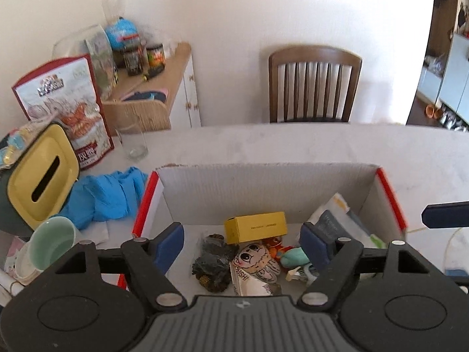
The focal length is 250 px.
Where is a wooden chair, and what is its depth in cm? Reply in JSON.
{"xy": [315, 86], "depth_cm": 110.7}
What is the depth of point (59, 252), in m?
0.270
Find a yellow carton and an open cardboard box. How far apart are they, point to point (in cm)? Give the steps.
Yellow carton: at (255, 227), depth ≈ 28.4 cm
Open cardboard box: at (268, 192), depth ≈ 30.8 cm
Difference across the image ≈ 4.3 cm
Depth difference = 30.8 - 28.4 = 2.4 cm
Total distance = sqrt(difference across the image^2 + depth difference^2) = sqrt(4.3^2 + 2.4^2) = 4.9 cm
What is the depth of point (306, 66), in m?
1.044
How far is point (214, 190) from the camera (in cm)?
30.8
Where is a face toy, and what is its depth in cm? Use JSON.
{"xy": [257, 260], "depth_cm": 27.5}
